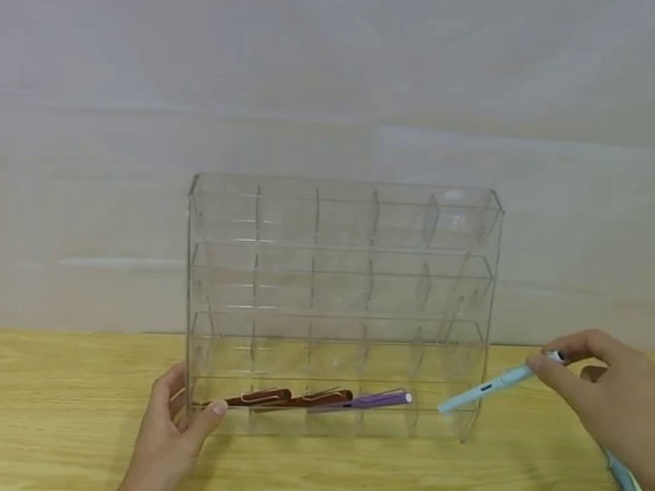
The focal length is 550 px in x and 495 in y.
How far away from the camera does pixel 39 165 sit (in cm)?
53.4

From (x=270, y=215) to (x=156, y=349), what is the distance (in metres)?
0.272

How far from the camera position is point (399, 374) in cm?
66.3

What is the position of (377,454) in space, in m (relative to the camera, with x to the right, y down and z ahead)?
(0.055, 0.255, 0.580)

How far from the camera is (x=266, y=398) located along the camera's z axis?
1.723 ft

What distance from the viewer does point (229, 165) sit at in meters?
0.536

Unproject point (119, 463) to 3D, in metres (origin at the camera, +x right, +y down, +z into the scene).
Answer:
(-0.214, 0.247, 0.543)

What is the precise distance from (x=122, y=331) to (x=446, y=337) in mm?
418

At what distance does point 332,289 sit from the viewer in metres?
0.663

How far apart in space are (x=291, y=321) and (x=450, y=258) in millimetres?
210

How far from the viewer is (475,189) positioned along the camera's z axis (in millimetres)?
565

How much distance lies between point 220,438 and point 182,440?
10.0cm

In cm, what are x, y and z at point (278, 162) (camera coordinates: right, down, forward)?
(-4.7, -8.7, 53.3)

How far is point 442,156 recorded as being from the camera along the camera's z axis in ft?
1.780

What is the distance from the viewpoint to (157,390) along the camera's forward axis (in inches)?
20.85

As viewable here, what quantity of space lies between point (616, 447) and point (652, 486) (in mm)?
34

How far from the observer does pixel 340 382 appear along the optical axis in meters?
0.652
